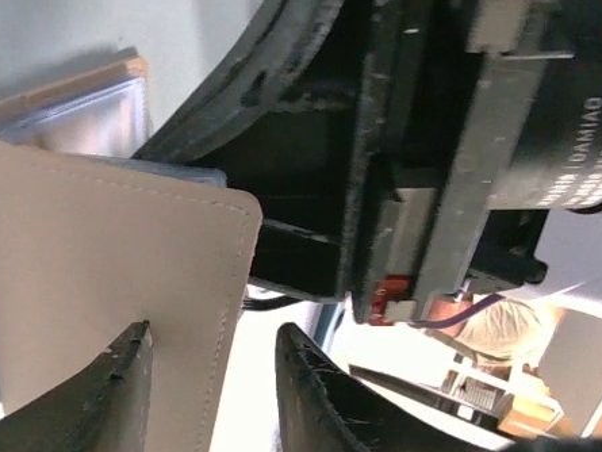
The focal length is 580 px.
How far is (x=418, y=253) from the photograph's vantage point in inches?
5.48

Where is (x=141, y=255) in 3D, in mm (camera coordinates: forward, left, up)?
(137, 39, -7)

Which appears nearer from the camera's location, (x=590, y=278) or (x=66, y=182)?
(x=66, y=182)

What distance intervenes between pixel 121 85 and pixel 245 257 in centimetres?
9.5

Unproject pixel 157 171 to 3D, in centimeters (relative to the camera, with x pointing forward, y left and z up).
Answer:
(14.3, 3.6, 1.4)

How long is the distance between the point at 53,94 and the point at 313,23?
92 mm

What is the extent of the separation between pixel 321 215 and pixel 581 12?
69mm

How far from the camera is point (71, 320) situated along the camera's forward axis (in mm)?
150

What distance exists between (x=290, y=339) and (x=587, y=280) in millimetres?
243

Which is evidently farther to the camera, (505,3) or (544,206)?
(544,206)

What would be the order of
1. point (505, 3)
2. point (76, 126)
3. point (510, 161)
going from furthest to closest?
point (76, 126)
point (510, 161)
point (505, 3)

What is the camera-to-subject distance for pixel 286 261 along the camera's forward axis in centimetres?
16.3

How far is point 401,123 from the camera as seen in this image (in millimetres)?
121

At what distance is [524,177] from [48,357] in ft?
0.43

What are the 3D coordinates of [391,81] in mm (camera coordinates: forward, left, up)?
(115, -16, 27)

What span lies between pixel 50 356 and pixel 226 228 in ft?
0.24

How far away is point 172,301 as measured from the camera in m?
0.14

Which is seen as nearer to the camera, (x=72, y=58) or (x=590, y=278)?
(x=72, y=58)

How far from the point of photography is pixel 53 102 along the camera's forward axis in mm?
165

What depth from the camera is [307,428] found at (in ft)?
0.30

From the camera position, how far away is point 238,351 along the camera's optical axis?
428 mm

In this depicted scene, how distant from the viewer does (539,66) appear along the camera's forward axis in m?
0.10

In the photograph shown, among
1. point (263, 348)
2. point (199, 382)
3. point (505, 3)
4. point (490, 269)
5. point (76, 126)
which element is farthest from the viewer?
point (263, 348)
